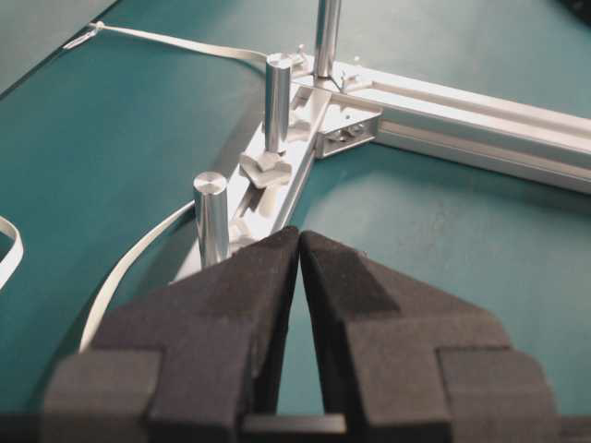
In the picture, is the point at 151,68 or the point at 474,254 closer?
the point at 474,254

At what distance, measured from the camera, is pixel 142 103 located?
0.358 m

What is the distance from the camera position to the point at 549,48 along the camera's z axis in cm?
43.1

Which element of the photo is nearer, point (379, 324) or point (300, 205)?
point (379, 324)

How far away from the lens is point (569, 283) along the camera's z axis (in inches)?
11.32

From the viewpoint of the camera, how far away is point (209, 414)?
0.084 meters

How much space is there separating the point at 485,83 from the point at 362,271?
0.317 metres

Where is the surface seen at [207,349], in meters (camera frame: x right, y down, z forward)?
(-0.012, 0.020, 0.092)

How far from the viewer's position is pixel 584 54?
428 mm

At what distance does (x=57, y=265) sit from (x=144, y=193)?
2.32 inches

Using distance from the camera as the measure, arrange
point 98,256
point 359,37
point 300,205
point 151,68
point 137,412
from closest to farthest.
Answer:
point 137,412
point 98,256
point 300,205
point 151,68
point 359,37

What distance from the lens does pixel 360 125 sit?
32.8 cm

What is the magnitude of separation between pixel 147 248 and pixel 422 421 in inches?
8.62

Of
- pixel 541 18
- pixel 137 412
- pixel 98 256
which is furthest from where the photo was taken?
pixel 541 18

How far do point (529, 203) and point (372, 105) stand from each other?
10.2cm

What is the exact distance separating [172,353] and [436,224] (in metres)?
0.239

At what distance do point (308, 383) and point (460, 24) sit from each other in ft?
1.050

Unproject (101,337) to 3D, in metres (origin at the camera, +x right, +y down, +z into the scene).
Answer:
(-0.029, 0.019, 0.092)

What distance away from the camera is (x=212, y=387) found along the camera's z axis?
8.7cm

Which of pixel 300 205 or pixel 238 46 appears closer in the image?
pixel 300 205

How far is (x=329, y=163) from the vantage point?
13.09 inches

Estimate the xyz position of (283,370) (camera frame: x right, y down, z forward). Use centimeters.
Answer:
(-0.1, 6.4, 24.7)

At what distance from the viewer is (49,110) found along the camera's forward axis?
349 millimetres
